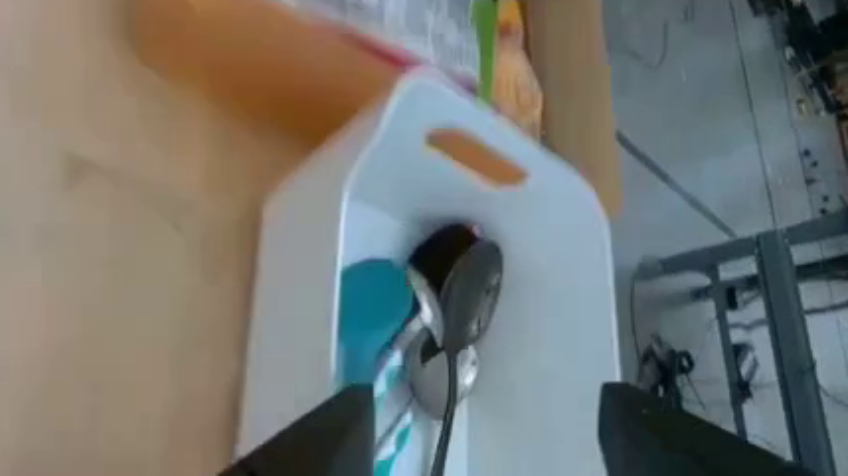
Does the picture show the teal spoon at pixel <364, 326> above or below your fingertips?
Above.
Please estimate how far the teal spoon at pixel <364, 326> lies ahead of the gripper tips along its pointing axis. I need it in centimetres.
11.5
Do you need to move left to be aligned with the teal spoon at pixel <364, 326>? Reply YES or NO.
YES.
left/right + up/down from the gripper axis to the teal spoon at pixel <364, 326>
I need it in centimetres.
3.2 left, 3.5 down
